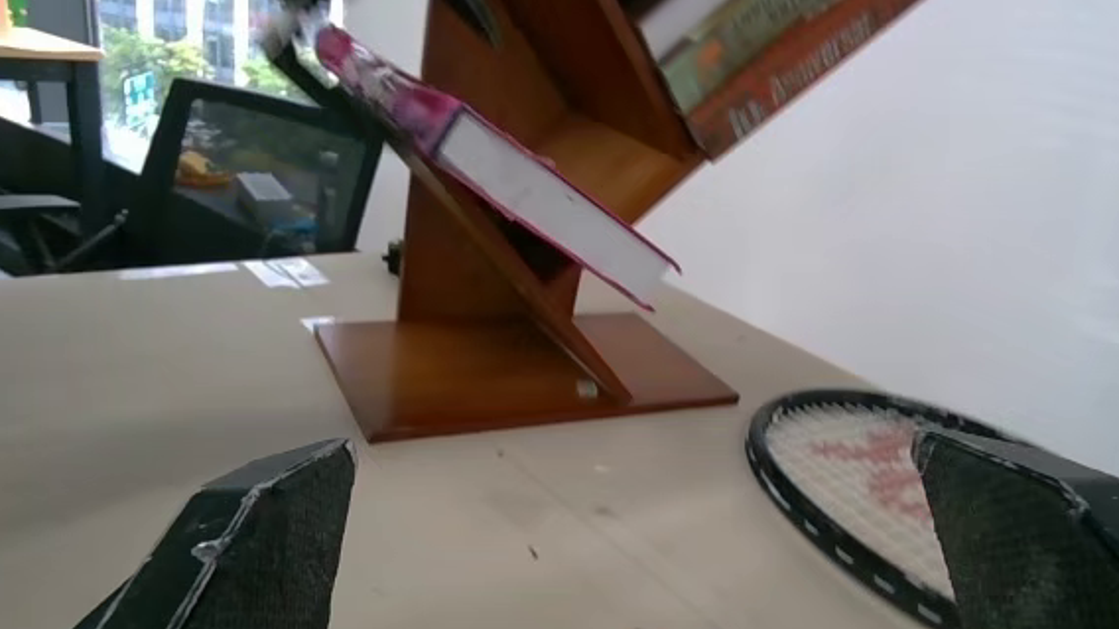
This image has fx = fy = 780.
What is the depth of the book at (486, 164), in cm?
35.9
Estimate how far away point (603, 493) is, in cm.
46.9
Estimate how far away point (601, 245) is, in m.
0.405
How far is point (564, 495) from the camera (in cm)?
46.1
